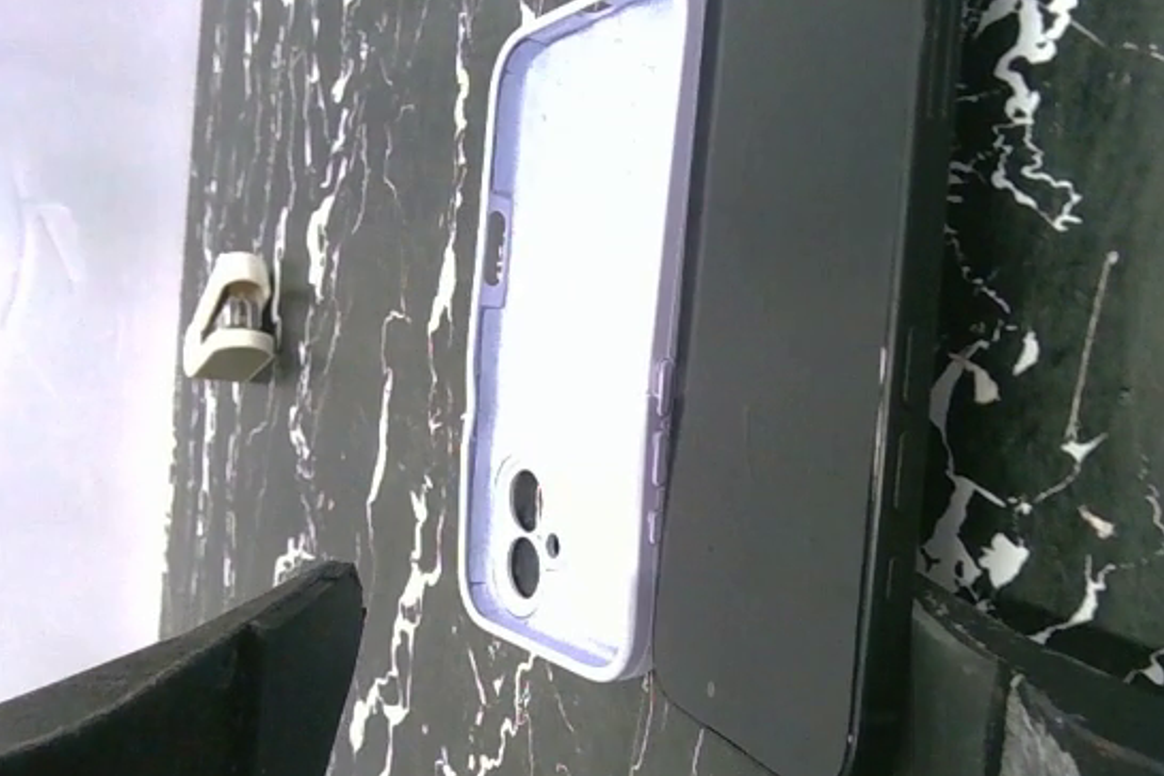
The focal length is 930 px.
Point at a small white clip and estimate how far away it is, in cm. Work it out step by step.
Pixel: (227, 354)
Edges: (228, 252), (228, 380)
Size in the image = 380 - 252 = 128 px
Actual size ~ 5.9 cm
Depth = focal length * actual size / size in the image = 930 * 5.9 / 128 = 42.9 cm
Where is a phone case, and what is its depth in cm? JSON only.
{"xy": [597, 71], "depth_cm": 21.6}
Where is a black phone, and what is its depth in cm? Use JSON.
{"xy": [823, 152], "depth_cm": 14.7}
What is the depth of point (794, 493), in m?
0.149
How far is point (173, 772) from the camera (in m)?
0.092
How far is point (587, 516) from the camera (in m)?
0.216
